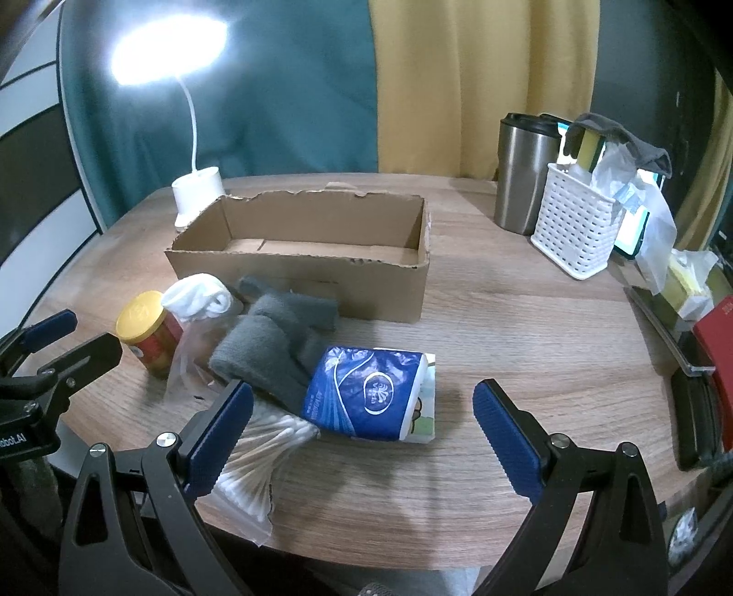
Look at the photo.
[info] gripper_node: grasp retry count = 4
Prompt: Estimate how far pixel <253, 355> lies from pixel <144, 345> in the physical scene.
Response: Roughly 0.105m

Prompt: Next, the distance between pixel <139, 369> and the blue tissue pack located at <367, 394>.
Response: Roughly 0.233m

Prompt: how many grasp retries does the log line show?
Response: 4 retries

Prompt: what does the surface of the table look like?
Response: it has a light brown wood grain pattern.

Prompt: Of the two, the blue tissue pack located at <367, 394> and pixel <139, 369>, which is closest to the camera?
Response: The blue tissue pack located at <367, 394>

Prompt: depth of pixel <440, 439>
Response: Roughly 0.173m

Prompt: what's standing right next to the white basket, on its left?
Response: a silver tumbler with a black lid

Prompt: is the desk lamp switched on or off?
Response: switched on

